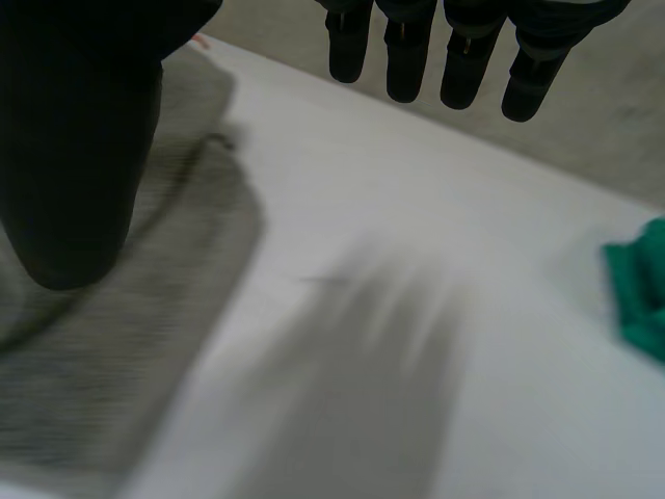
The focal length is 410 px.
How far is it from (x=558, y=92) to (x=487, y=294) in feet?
1.475

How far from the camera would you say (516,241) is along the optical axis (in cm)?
37.3

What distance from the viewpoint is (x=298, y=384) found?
196mm

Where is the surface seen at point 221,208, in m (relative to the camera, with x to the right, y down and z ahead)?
(-0.080, -0.028, 0.304)

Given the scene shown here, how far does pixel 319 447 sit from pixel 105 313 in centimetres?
12.2

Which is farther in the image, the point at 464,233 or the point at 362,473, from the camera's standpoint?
the point at 464,233

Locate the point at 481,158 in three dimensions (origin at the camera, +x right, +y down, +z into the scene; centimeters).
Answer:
(21.3, -12.3, 57.1)

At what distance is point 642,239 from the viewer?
1.280ft

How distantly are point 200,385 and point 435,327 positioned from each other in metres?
0.142

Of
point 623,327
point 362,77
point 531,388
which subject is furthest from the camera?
point 362,77

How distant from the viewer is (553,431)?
20.7 centimetres

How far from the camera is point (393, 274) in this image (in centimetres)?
28.6

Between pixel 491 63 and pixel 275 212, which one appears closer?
pixel 275 212

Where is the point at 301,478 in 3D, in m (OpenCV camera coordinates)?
(-0.011, 0.091, 0.159)

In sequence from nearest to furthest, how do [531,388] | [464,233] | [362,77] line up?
[531,388], [464,233], [362,77]

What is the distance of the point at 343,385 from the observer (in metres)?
0.201

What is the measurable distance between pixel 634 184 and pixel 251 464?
665 mm

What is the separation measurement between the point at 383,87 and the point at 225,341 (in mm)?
613

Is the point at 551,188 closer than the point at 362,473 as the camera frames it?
No

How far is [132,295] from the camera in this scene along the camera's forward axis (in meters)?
0.214

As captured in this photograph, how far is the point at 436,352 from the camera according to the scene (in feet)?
0.767

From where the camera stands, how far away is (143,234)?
0.833 ft

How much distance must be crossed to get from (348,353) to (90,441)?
12.1cm
